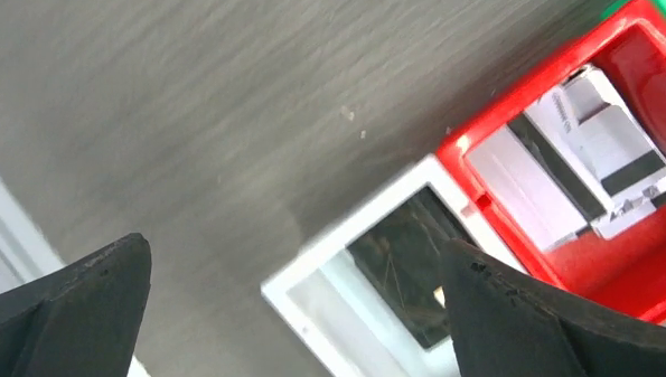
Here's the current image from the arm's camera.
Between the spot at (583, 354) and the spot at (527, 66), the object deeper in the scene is the spot at (527, 66).
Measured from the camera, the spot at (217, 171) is 335 mm away.
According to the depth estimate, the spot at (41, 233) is 352 mm from the camera.
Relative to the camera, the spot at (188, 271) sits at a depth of 351 mm.
